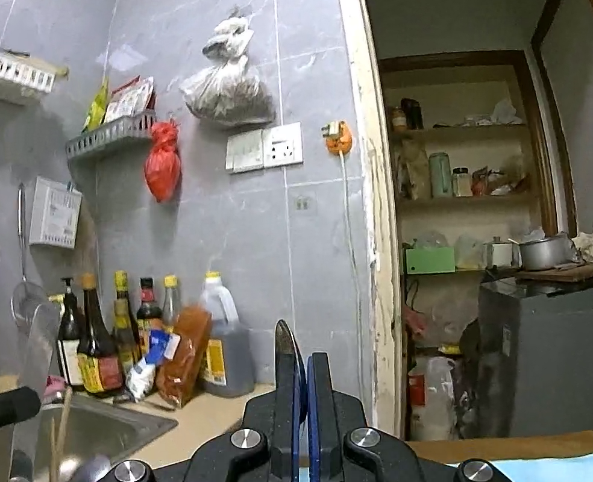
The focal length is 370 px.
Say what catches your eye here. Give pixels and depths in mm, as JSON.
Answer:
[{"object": "metal spoon", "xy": [287, 345], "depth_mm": 122}, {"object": "open doorway", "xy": [504, 225], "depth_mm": 1805}]

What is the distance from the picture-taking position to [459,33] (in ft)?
5.636

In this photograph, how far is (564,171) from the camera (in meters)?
1.463

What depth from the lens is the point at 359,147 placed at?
0.712 m

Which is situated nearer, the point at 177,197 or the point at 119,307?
the point at 119,307

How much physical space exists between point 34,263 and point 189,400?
0.510 m

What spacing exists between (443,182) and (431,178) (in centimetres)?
7.3

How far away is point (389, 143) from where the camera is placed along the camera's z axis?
0.754 metres

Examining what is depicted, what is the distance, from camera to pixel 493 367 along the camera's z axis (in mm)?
1153

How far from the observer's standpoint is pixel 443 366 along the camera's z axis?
1.517 m

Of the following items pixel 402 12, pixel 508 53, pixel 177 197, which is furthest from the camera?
pixel 402 12

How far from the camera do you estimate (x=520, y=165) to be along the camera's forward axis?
175.7 centimetres

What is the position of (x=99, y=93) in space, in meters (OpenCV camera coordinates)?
(-0.525, -0.406, 0.845)

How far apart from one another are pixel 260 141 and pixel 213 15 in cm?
41.8

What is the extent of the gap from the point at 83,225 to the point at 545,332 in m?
1.317

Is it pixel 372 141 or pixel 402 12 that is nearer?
pixel 372 141

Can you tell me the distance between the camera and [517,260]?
163.5 centimetres

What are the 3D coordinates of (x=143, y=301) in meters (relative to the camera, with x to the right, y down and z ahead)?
(-0.357, 0.137, 0.809)
